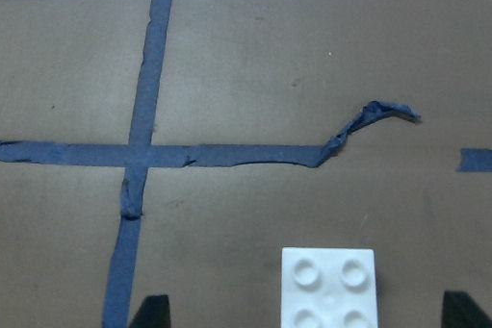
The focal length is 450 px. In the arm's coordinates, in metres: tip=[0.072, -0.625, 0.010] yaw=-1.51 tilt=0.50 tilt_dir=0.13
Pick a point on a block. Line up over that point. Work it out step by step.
Block: pixel (330, 297)
Going straight down, the gripper lands at: (304, 307)
Error right in the image ~ 0.009 m
Error up in the image ~ 0.002 m
Image right, in the arm's axes = (cos(yaw), sin(yaw)) = (cos(-1.51), sin(-1.51)) = (0.061, -0.998)
Image up, in the arm's axes = (-sin(yaw), cos(yaw)) = (0.998, 0.061)
Move = error right * image right + error up * image up = 0.009 * (0.061, -0.998) + 0.002 * (0.998, 0.061) = (0.003, -0.009) m
Target = tip + move = (0.072, -0.625) + (0.003, -0.009) = (0.075, -0.634) m
Distance to move = sqrt(0.003**2 + (-0.009)**2) = 0.009 m
Lined up before moving (within 0.02 m)? 0.009 < 0.02, so yes
